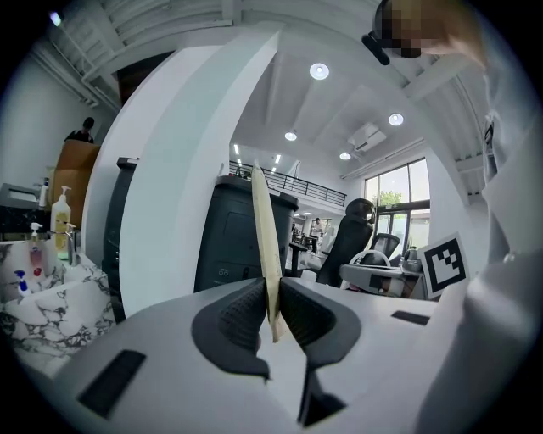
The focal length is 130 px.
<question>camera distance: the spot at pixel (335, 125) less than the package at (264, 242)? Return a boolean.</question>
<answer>False</answer>
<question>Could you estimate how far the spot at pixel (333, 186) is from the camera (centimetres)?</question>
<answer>658.8</answer>
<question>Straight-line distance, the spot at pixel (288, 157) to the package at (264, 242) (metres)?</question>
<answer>6.723</answer>
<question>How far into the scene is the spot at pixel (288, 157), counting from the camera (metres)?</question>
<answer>6.044</answer>
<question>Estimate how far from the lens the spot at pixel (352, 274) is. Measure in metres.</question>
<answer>0.186</answer>
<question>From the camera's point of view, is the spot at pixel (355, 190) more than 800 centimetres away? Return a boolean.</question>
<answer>False</answer>
